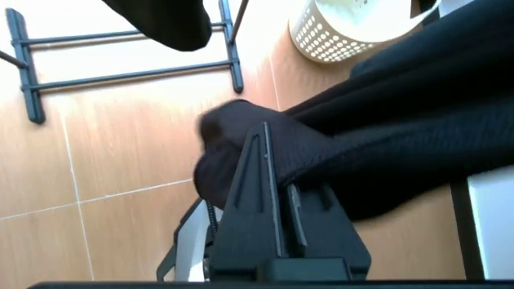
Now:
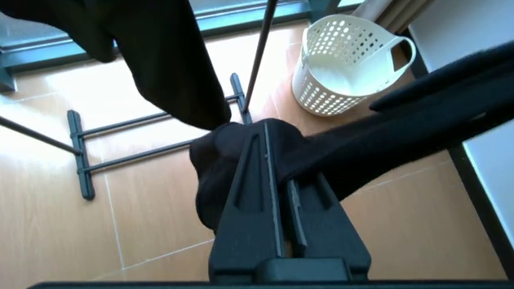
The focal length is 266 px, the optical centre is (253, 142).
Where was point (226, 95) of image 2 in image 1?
[212, 21]
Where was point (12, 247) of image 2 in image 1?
out of view
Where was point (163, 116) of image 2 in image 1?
[134, 35]
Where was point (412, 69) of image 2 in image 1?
[423, 24]
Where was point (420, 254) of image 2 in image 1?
[388, 216]
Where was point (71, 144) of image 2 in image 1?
[13, 54]
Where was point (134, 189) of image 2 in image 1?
[93, 117]
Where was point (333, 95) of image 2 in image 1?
[336, 36]
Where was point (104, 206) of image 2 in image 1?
[57, 132]
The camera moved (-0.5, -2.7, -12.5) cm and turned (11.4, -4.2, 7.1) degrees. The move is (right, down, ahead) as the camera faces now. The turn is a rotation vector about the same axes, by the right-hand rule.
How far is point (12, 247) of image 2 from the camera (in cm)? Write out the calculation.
Same point in image 1: out of view, so can't triangulate
Depth by eye ≈ 104.4 cm
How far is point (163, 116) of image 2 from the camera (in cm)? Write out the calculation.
Same point in image 1: (134, 35)
Lens distortion: small
With the camera's turn undone = (134, 35) rotated by (-11.4, 4.2, -7.1) degrees = (154, 108)
Parallax in x = 154 − 163 = -9 px, too small to triangulate
Depth by eye ≈ 125.6 cm
